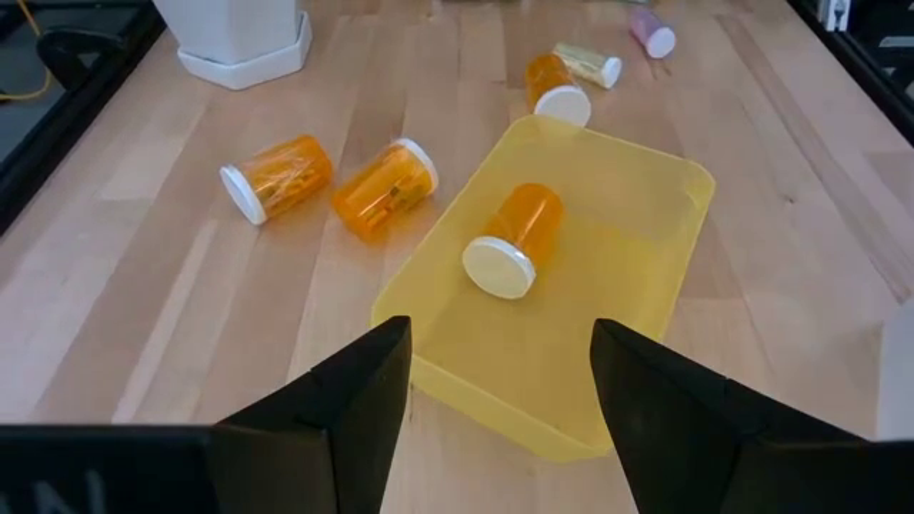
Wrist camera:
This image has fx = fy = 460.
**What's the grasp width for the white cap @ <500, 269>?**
Approximately 1.7 inches

